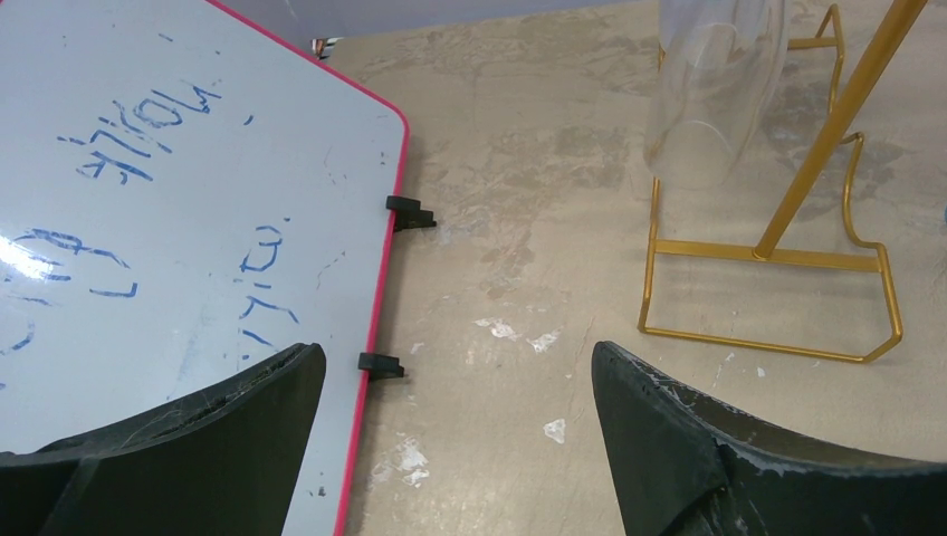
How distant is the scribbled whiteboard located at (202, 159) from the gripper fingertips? Close to 30.3cm.
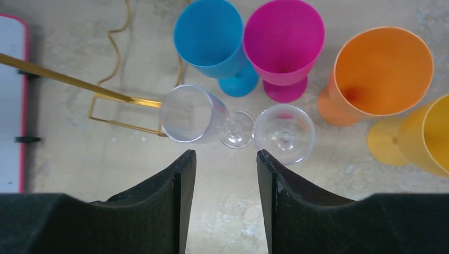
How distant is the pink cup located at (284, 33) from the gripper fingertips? Close to 19.9cm.
